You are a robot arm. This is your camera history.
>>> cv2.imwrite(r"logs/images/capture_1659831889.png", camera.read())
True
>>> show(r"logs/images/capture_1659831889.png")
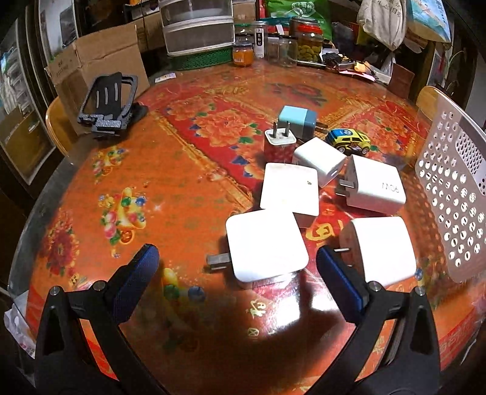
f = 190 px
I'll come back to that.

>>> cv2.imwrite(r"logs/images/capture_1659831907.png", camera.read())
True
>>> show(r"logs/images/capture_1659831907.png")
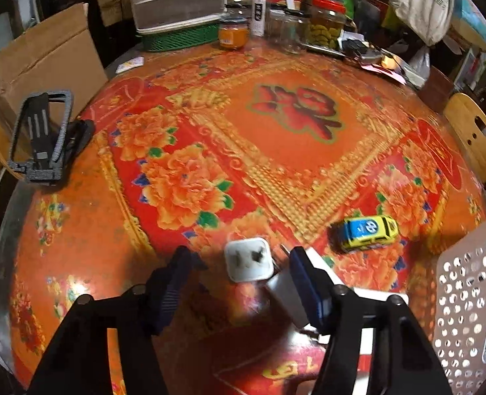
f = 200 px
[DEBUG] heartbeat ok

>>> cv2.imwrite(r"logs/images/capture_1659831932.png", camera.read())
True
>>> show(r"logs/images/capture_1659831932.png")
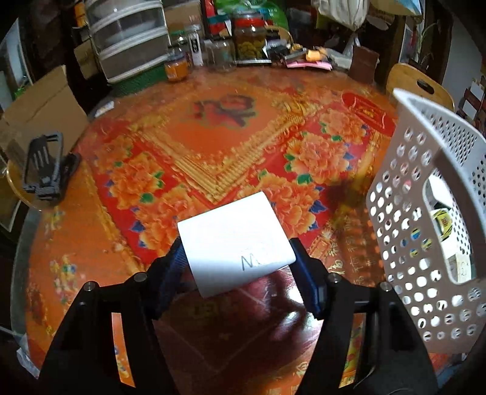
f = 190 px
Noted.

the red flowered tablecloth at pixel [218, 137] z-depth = 26.1 cm
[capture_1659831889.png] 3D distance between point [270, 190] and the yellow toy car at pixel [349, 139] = 13.0 cm
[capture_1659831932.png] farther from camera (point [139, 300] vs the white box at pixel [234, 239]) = The white box at pixel [234, 239]
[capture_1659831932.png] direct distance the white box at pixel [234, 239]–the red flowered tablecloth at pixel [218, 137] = 19.2 cm
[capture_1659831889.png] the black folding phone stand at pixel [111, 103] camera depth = 23.7 cm
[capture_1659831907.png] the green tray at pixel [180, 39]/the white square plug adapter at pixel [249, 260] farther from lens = The green tray
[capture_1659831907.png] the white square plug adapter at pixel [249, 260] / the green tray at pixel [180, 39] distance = 48.8 cm
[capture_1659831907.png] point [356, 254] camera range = 15.6 cm
